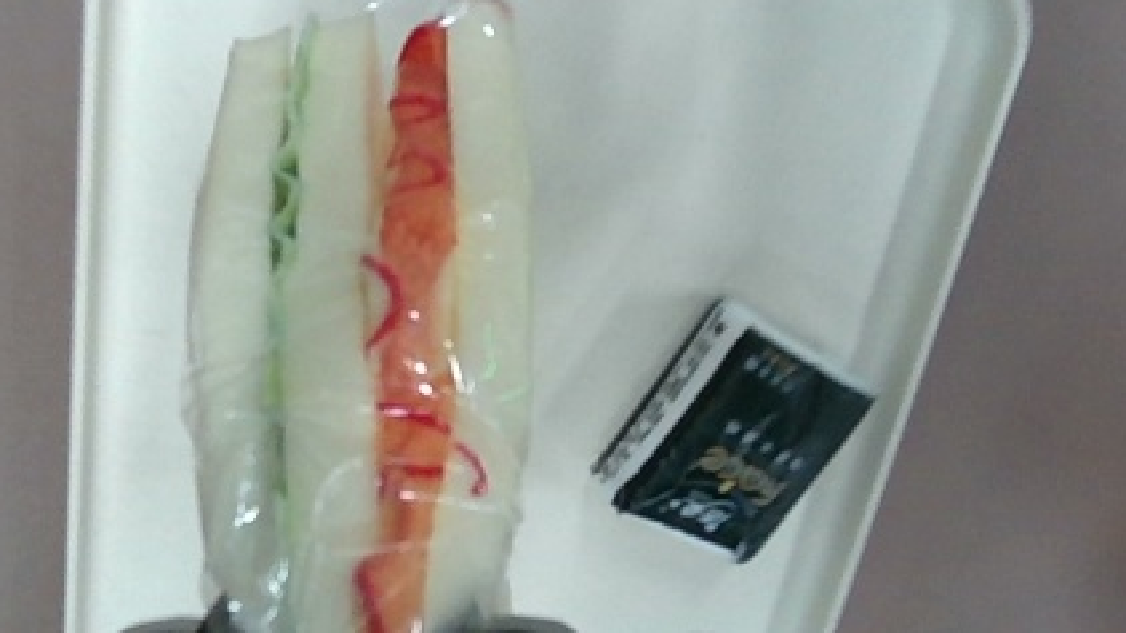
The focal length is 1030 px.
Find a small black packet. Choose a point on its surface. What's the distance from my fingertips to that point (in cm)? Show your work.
Where the fingertips would meet: at (363, 566), depth ~ 15.5 cm
Small black packet: at (745, 417), depth ~ 30.6 cm
Ahead = object depth - fingertip depth = 30.6 - 15.5 = 15.1 cm
Right of the fingertips ~ 10.5 cm
Down from the fingertips ~ 0.8 cm
Total distance = sqrt(ahead**2 + right**2 + down**2) = sqrt(15.1**2 + 10.5**2 + 0.8**2) = 18.4 cm
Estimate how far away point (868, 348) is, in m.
0.338
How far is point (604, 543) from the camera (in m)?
0.351
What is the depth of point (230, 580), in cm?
13.0
